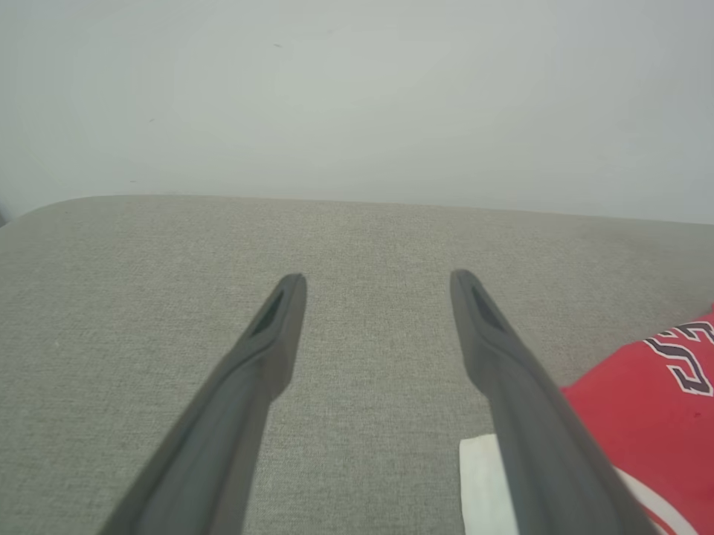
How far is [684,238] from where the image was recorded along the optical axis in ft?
1.431

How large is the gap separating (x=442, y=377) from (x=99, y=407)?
8.65 inches

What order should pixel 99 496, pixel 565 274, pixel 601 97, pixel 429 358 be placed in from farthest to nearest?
pixel 601 97 > pixel 565 274 > pixel 429 358 > pixel 99 496

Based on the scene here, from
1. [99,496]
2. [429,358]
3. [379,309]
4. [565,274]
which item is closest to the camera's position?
[99,496]

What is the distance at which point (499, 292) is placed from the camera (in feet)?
1.060

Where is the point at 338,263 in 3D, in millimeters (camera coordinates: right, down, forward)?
(-18, -4, 355)

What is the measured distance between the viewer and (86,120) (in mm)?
608

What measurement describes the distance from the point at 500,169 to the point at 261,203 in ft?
1.373

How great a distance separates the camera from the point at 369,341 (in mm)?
278

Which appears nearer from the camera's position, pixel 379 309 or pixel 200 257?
pixel 379 309

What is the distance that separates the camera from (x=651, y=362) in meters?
0.225

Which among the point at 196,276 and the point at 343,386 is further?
the point at 196,276

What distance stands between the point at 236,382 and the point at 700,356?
29.8cm

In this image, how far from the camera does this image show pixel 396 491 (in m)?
0.202

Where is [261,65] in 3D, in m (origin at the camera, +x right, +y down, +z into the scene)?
(-0.143, -0.302, 0.547)

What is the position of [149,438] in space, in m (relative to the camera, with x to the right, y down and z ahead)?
(-0.121, 0.100, 0.225)

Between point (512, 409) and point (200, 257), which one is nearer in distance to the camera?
point (512, 409)

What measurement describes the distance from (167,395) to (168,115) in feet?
1.685

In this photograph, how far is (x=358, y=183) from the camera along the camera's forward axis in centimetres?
65.4

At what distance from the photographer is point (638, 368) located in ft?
0.734

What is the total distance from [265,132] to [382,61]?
0.220m

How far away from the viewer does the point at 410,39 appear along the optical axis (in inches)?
20.21

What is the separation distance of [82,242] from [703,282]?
0.651m
